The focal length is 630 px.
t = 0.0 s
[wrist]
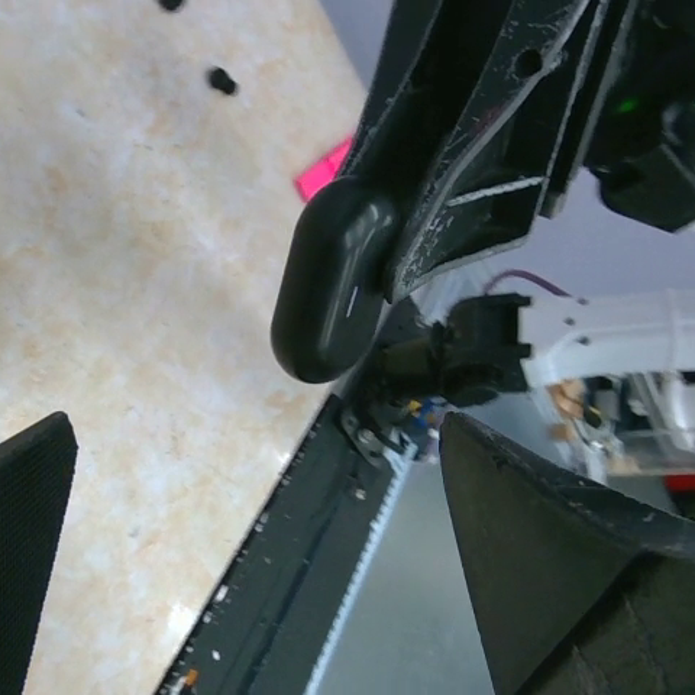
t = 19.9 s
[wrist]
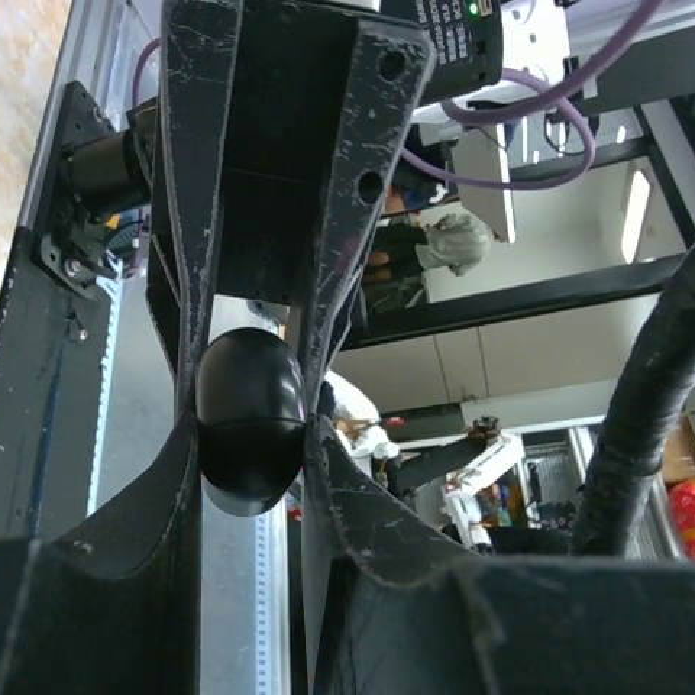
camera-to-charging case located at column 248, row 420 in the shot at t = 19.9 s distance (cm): 12.7
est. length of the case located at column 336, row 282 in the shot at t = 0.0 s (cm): 6.3
